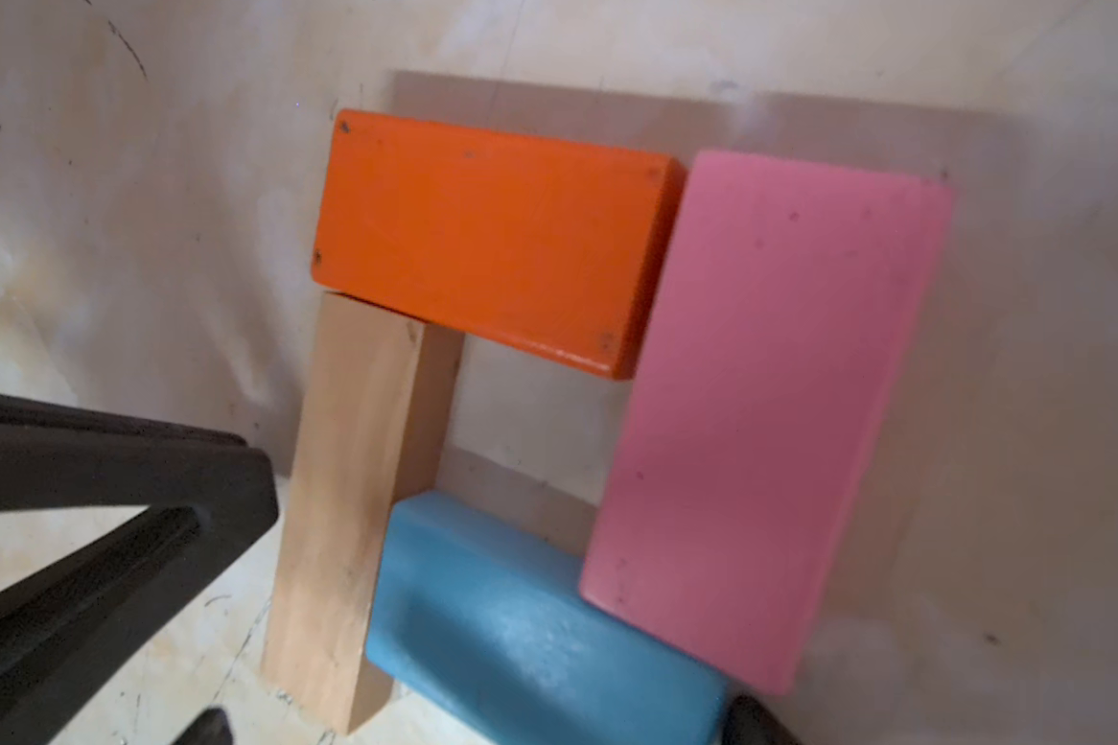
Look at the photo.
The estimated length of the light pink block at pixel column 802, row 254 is 5.9 cm.
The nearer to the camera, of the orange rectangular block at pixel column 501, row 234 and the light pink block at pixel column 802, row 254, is the light pink block.
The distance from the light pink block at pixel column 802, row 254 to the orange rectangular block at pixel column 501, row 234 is 4.0 cm.
